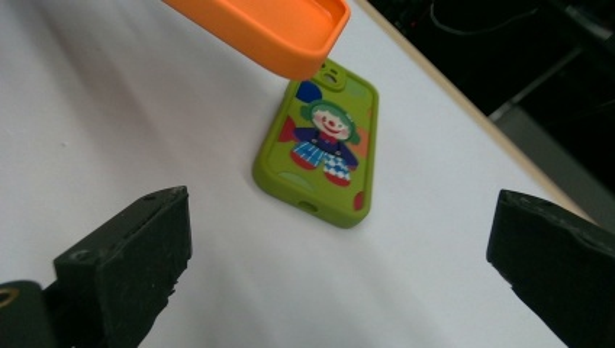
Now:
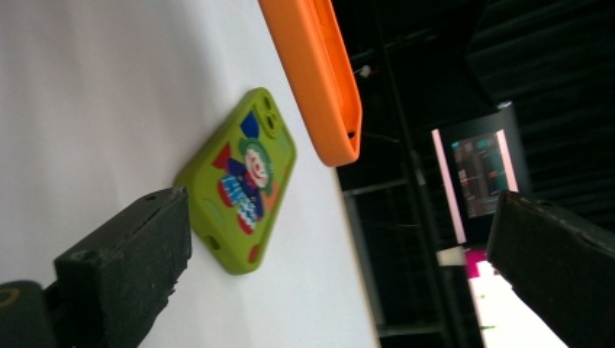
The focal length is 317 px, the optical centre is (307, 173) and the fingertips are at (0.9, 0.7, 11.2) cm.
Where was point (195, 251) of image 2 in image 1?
[293, 220]
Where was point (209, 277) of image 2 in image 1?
[320, 236]
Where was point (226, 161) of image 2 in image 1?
[293, 132]
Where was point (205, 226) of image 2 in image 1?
[292, 195]
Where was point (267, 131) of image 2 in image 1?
[330, 87]
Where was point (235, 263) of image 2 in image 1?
[342, 216]
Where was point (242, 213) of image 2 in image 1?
[330, 170]
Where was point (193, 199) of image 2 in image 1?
[266, 176]
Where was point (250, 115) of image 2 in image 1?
[303, 82]
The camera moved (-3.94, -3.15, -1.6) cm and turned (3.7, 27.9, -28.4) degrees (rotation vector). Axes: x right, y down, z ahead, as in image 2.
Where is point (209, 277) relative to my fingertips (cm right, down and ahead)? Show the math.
Match in image 1: (320, 236)
Lens distortion: small
Corrected for the turn = (320, 236) rotated by (-3.7, -27.9, 28.4) degrees = (117, 223)
Parallax in x = 117 - 209 = -92 px
Pixels from centre = 117 - 307 = -190 px
Depth = (focal length * move right - pixels from centre * move ahead) / parallax = (317 * (-3.94) - (-190) * (-1.6)) / (-92) = (-1248.98 - 304) / (-92) = -1552.98 / (-92) = 16.9 cm
Right of the camera = (x - centre x) * depth / focal length = (209 - 307) * 16.9 / 317 = -5.2 cm
Down from the camera = (y - centre y) * depth / focal length = (277 - 173) * 16.9 / 317 = 5.5 cm
From the fingertips = (right, down, depth) - fingertips = (-5.2, 5.5, 16.9) - (0.9, 0.7, 11.2) = (-6.1, 4.8, 5.7) cm
Between the fingers? no
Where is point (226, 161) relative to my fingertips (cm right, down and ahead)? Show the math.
Match in image 1: (293, 132)
Lens distortion: small
Corrected for the turn = (293, 132) rotated by (-3.7, -27.9, 28.4) degrees = (150, 105)
Parallax in x = 150 - 226 = -76 px
Pixels from centre = 150 - 307 = -157 px
Depth = (focal length * move right - pixels from centre * move ahead) / parallax = (317 * (-3.94) - (-157) * (-1.6)) / (-76) = (-1248.98 - 251.2) / (-76) = -1500.18 / (-76) = 19.7 cm
Right of the camera = (x - centre x) * depth / focal length = (226 - 307) * 19.7 / 317 = -5.0 cm
Down from the camera = (y - centre y) * depth / focal length = (161 - 173) * 19.7 / 317 = -0.7 cm
From the fingertips = (right, down, depth) - fingertips = (-5.0, -0.7, 19.7) - (0.9, 0.7, 11.2) = (-5.9, -1.4, 8.5) cm
Between the fingers? no
